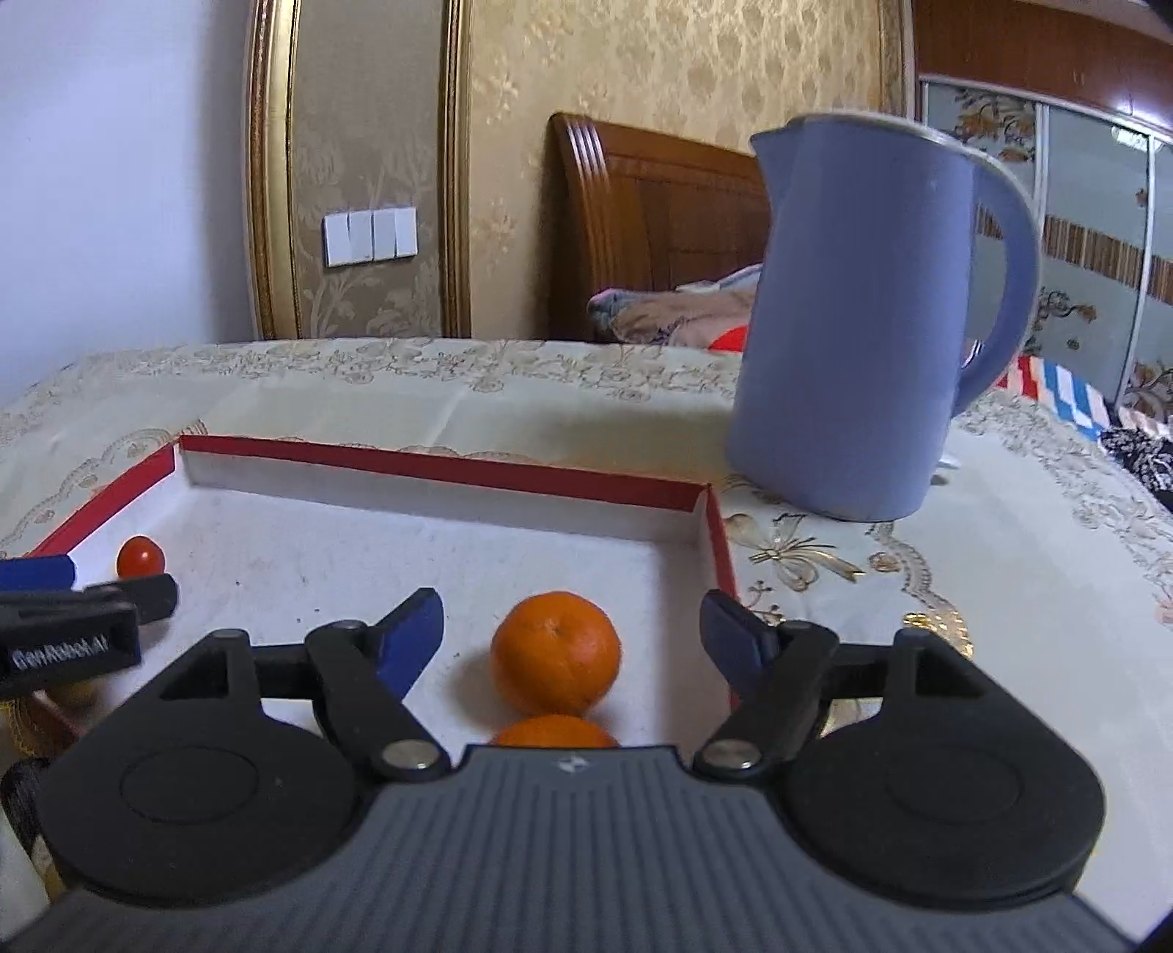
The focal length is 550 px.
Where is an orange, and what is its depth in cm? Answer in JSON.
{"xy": [556, 653], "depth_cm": 16.2}
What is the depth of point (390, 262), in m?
0.905
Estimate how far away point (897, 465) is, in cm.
27.7
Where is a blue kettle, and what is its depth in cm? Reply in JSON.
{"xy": [852, 382], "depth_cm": 26.8}
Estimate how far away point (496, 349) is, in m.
0.540
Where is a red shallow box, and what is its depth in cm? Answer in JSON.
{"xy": [278, 537], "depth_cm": 25.2}
